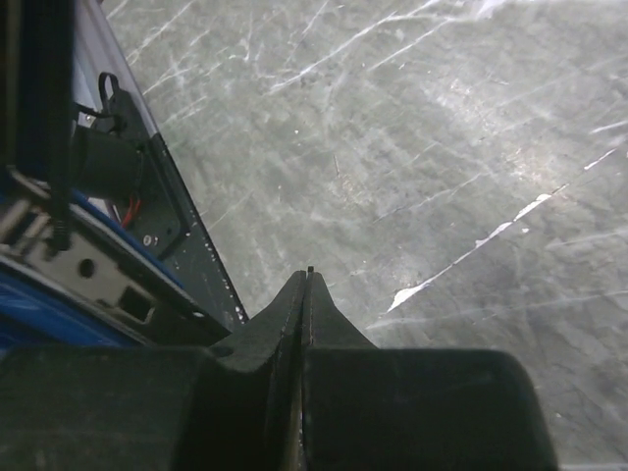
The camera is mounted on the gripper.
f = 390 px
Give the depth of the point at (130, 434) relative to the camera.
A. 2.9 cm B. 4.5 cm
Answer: A
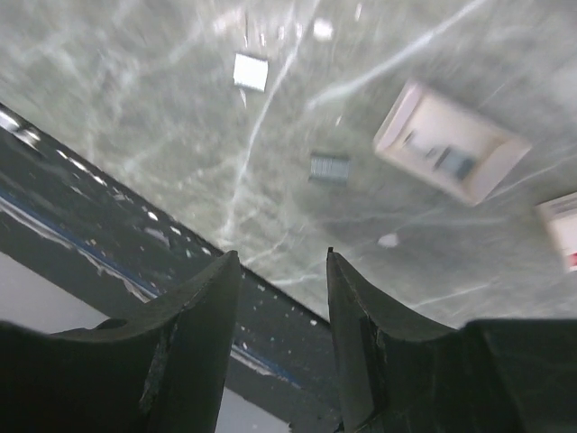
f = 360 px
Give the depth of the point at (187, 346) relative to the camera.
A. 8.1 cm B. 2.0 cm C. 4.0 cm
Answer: A
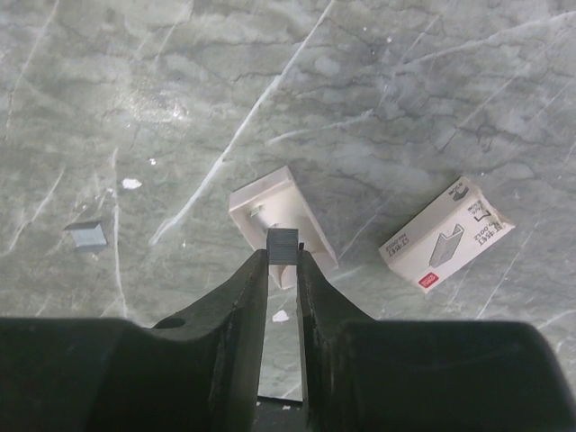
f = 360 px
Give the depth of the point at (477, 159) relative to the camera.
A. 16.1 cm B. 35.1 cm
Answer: A
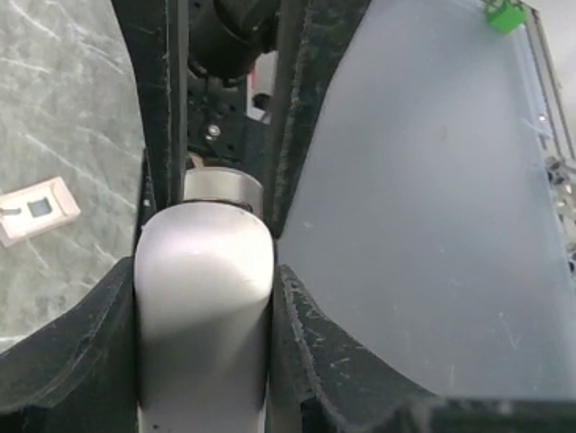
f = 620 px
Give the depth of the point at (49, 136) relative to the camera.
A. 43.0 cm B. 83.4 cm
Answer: A
